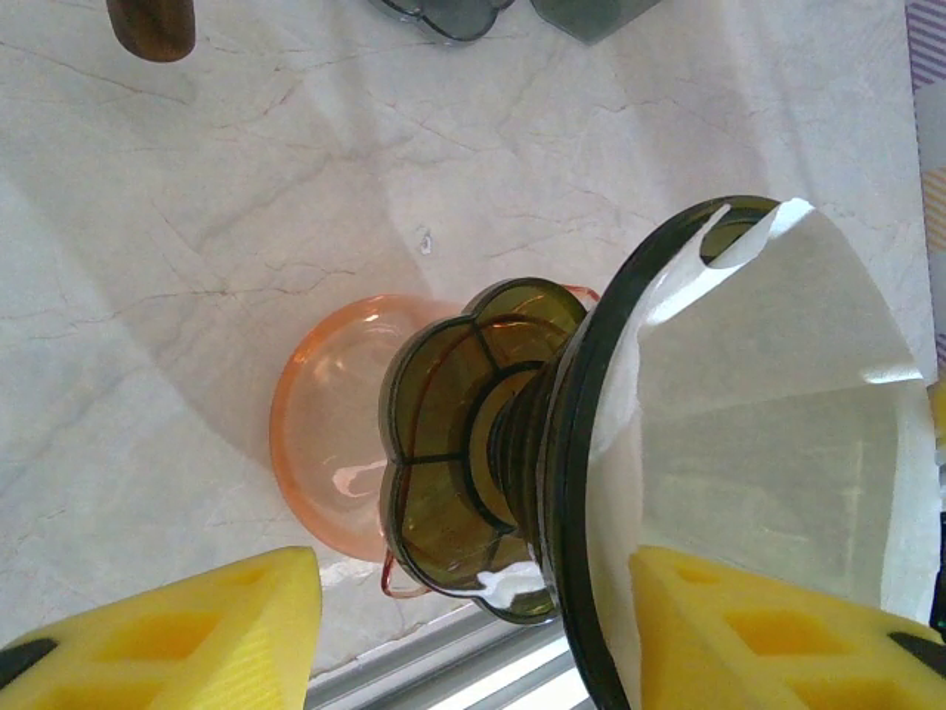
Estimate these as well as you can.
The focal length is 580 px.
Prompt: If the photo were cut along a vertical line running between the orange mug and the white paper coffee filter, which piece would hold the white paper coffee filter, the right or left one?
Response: right

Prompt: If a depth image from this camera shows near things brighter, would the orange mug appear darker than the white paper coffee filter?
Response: yes

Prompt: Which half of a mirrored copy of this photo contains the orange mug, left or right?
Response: right

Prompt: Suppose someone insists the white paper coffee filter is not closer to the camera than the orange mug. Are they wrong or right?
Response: wrong

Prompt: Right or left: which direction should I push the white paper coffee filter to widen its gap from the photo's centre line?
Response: right

